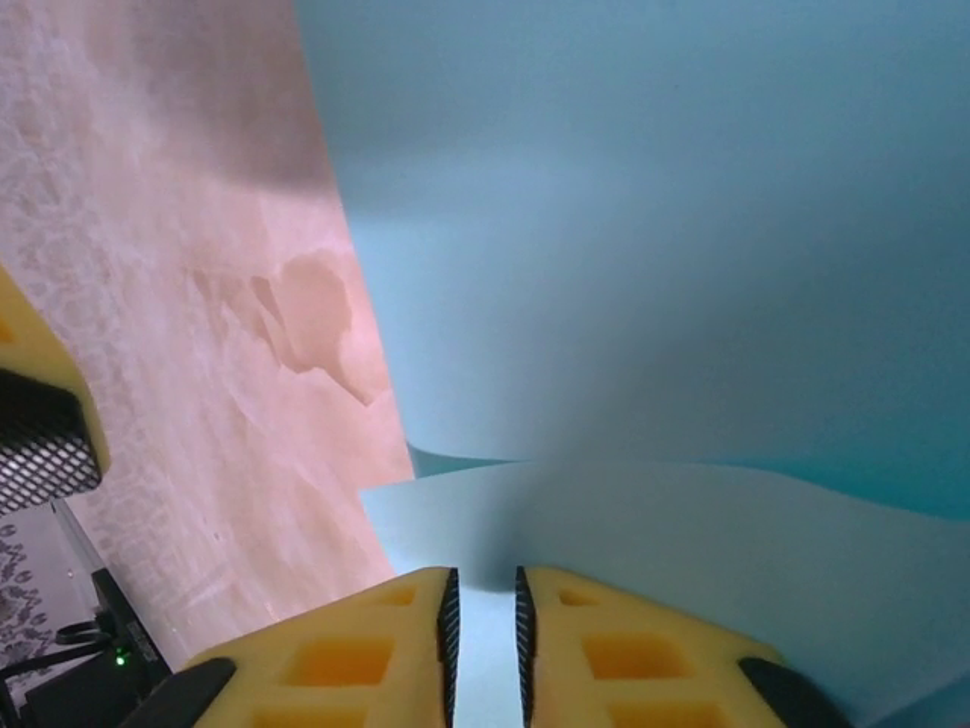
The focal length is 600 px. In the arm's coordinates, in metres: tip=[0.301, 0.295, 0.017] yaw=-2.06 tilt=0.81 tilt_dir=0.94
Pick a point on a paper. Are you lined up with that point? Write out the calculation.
Paper: at (854, 584)
Where the gripper would land if lowered vertically: (516, 577)
Offset right in the picture ≈ 0.046 m
Offset up in the picture ≈ 0.027 m
Picture right, in the arm's axes = (cos(yaw), sin(yaw)) = (cos(-2.06), sin(-2.06)) = (-0.470, -0.883)
Picture up, in the arm's axes = (-sin(yaw), cos(yaw)) = (0.883, -0.470)
Move = offset right × picture right + offset up × picture up = 0.046 × (-0.470, -0.883) + 0.027 × (0.883, -0.470) = (0.002, -0.053) m
New position = tip + move = (0.301, 0.295) + (0.002, -0.053) = (0.303, 0.242) m
Distance to move = √(0.002² + (-0.053)²) = 0.053 m
Lined up (within 0.02 m)? 0.053 ≥ 0.02, so no
